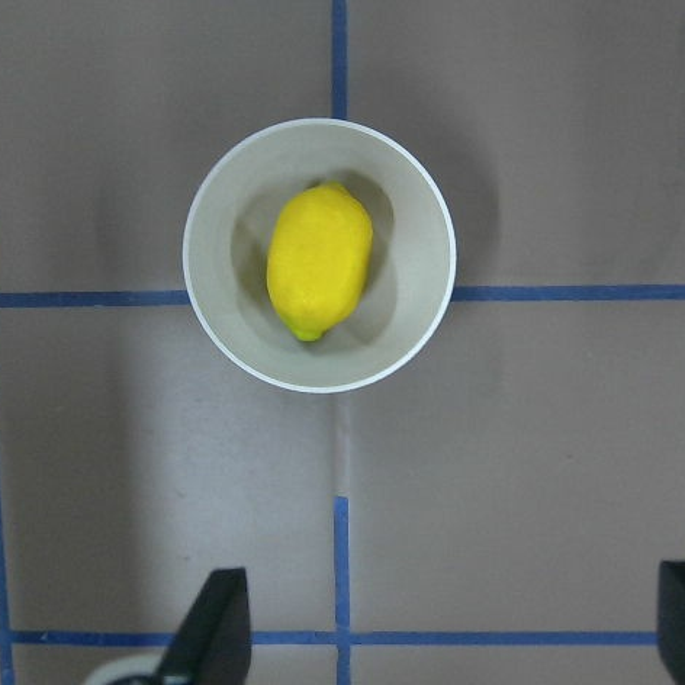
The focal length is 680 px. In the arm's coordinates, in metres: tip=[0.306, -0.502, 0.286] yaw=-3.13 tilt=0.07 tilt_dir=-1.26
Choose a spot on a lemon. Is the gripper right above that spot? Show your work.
Lemon: at (324, 231)
Spot straight below the gripper: (427, 402)
Error right in the picture ~ -0.058 m
Error up in the picture ~ 0.108 m
Picture right, in the arm's axes = (cos(yaw), sin(yaw)) = (cos(-3.13), sin(-3.13)) = (-1.000, -0.012)
Picture up, in the arm's axes = (-sin(yaw), cos(yaw)) = (0.012, -1.000)
Move = error right * picture right + error up * picture up = -0.058 * (-1.000, -0.012) + 0.108 * (0.012, -1.000) = (0.059, -0.107) m
Target = tip + move = (0.306, -0.502) + (0.059, -0.107) = (0.365, -0.609) m
Length of the move = sqrt(0.059**2 + (-0.107)**2) = 0.122 m
Lined up (within 0.02 m)? 0.122 >= 0.02, so no
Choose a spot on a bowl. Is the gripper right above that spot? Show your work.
Bowl: at (290, 156)
Spot straight below the gripper: (427, 402)
Error right in the picture ~ -0.077 m
Error up in the picture ~ 0.153 m
Picture right, in the arm's axes = (cos(yaw), sin(yaw)) = (cos(-3.13), sin(-3.13)) = (-1.000, -0.012)
Picture up, in the arm's axes = (-sin(yaw), cos(yaw)) = (0.012, -1.000)
Move = error right * picture right + error up * picture up = -0.077 * (-1.000, -0.012) + 0.153 * (0.012, -1.000) = (0.079, -0.152) m
Target = tip + move = (0.306, -0.502) + (0.079, -0.152) = (0.385, -0.654) m
Length of the move = sqrt(0.079**2 + (-0.152)**2) = 0.171 m
Lined up (within 0.02 m)? 0.171 >= 0.02, so no
